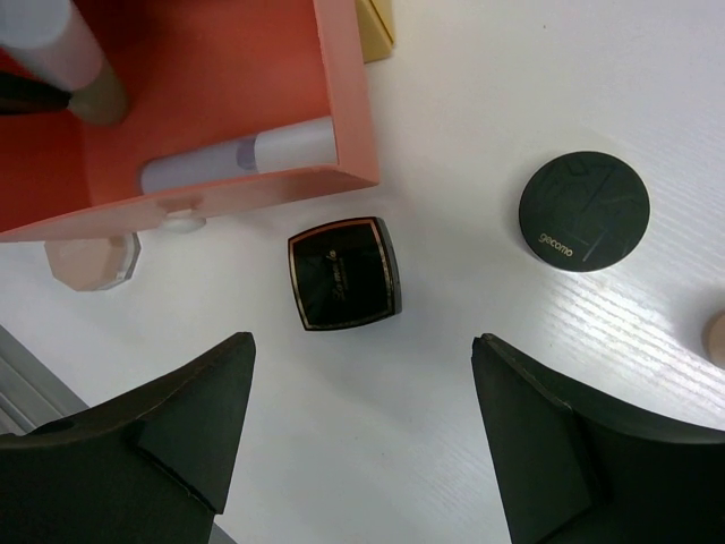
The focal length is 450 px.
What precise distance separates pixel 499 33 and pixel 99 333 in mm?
369

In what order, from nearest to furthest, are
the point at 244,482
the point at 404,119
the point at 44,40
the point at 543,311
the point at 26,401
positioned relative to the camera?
1. the point at 44,40
2. the point at 543,311
3. the point at 404,119
4. the point at 244,482
5. the point at 26,401

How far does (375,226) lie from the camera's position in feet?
0.891

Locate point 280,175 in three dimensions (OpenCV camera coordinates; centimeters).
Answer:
(-3.2, -3.7, 16.0)

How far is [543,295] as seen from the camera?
0.258 meters

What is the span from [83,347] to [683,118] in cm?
45.2

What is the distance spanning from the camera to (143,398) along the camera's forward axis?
90 millimetres

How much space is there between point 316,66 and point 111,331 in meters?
0.275

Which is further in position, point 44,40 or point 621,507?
point 44,40

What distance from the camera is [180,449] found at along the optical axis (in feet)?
0.295

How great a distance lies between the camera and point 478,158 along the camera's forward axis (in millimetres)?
268

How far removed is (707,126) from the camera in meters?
0.231

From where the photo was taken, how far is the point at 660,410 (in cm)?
24.0

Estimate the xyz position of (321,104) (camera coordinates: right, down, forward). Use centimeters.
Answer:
(-2.4, -8.4, 21.7)

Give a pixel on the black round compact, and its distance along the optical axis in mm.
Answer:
(583, 209), 226 mm

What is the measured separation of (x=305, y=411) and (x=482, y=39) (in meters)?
0.264

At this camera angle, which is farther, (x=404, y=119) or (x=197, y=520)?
(x=404, y=119)

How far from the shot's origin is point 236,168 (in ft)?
0.668
